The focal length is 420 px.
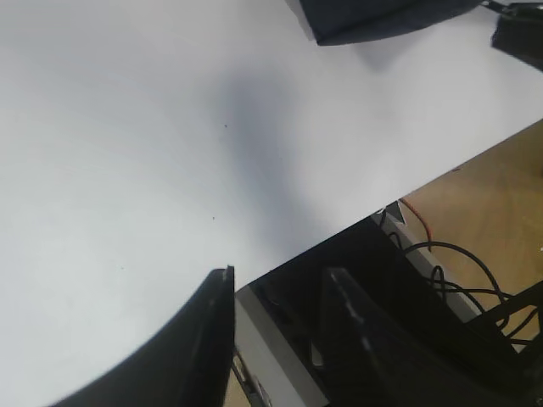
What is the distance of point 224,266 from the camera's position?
31.2 cm

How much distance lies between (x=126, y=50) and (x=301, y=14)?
0.119 meters

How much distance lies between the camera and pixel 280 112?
298 millimetres

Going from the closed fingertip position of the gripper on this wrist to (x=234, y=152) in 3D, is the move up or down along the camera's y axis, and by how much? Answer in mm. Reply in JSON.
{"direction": "up", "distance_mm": 62}

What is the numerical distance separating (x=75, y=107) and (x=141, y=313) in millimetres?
148

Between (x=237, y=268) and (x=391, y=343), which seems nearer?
(x=391, y=343)

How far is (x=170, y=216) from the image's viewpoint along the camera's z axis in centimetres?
29.4

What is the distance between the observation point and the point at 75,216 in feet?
0.913

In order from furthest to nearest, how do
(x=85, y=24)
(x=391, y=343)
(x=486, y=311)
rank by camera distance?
(x=486, y=311) > (x=85, y=24) > (x=391, y=343)

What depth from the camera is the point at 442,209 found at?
136.6cm

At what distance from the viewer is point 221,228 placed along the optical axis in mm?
306

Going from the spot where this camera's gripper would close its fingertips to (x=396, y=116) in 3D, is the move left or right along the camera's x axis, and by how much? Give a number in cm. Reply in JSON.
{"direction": "right", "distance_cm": 9.4}

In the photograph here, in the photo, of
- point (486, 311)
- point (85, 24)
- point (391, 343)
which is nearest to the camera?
point (391, 343)

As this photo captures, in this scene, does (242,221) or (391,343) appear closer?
(391,343)

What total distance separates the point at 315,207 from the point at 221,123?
0.097m

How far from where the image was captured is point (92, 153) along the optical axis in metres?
0.274

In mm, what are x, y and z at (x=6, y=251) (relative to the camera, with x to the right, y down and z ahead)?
(-171, 40, 271)

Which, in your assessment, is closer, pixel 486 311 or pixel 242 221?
pixel 242 221

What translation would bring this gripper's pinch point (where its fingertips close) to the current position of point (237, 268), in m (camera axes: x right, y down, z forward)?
(-0.029, 0.024, 0.195)

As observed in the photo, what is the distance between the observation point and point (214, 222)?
11.94 inches

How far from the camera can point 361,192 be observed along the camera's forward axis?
33.1cm

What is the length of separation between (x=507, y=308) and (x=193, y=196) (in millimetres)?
479

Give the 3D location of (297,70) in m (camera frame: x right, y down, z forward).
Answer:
(0.018, -0.084, 0.296)

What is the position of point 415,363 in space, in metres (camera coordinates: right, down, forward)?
(0.025, 0.030, 0.073)

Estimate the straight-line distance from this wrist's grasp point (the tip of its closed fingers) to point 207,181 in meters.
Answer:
0.187

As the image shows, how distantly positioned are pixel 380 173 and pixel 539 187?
1392 mm

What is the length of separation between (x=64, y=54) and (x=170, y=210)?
0.118 metres
